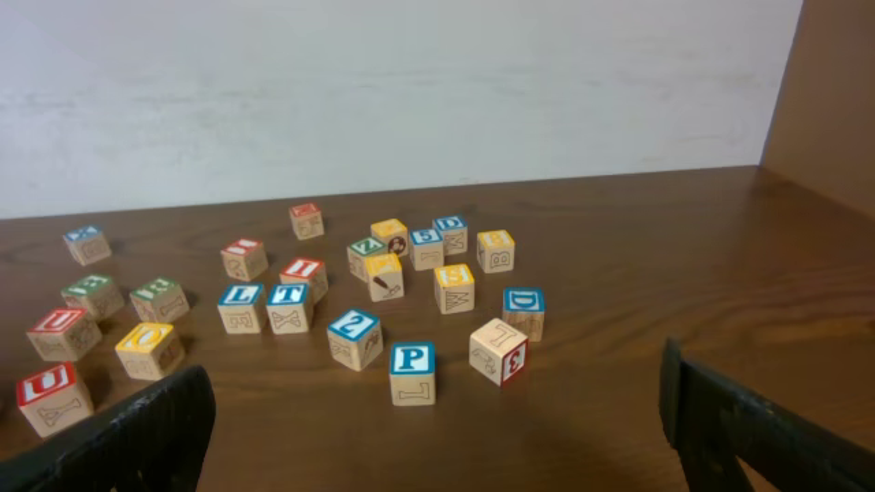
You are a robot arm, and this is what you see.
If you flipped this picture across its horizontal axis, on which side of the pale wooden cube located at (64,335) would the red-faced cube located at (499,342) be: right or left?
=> right
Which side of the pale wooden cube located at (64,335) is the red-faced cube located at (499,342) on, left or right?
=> right
